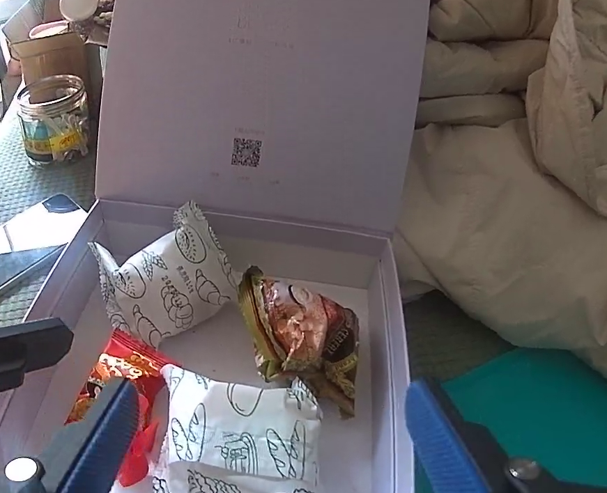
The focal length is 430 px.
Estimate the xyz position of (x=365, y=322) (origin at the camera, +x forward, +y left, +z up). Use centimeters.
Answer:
(31.4, -4.7, -5.6)

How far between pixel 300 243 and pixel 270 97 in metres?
0.107

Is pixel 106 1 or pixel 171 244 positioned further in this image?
pixel 106 1

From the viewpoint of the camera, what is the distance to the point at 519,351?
320mm

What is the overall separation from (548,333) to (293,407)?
21.8 cm

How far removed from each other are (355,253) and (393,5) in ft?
0.605

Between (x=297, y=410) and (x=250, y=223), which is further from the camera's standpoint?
(x=250, y=223)

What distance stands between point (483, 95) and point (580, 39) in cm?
10.1

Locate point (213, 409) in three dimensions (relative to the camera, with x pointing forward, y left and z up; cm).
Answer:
(19.7, 4.4, -8.0)

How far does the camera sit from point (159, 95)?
0.907 ft

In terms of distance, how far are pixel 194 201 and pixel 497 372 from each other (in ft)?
0.871

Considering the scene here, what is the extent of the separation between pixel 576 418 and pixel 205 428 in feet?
0.957

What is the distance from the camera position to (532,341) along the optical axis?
304 millimetres

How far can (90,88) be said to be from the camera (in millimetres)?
452

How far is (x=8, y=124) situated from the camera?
0.456 meters

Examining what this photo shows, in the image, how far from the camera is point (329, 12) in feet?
0.862

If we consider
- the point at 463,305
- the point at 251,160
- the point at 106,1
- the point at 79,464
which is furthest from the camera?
the point at 106,1

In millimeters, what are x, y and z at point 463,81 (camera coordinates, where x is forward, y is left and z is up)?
(302, -127, 129)

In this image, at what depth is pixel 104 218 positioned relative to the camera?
0.307 meters

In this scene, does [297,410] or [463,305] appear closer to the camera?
[297,410]

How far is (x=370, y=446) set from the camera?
24.3 cm

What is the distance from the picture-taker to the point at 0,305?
0.272m

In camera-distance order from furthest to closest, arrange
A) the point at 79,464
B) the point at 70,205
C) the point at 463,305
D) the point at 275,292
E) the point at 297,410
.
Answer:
1. the point at 70,205
2. the point at 463,305
3. the point at 275,292
4. the point at 297,410
5. the point at 79,464
